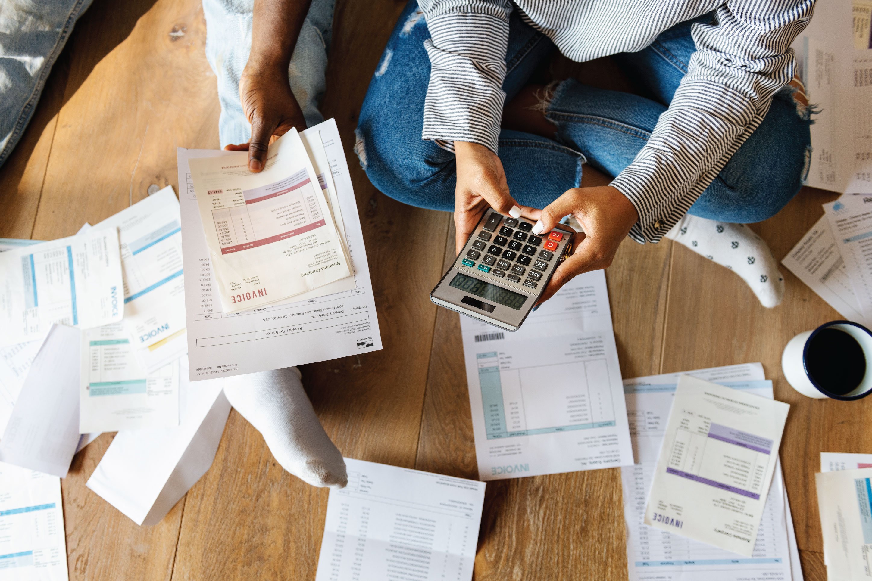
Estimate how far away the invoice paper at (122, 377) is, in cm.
77.6
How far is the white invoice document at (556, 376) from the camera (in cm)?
77.0
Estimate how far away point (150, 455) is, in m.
0.76
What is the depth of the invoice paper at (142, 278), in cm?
79.8
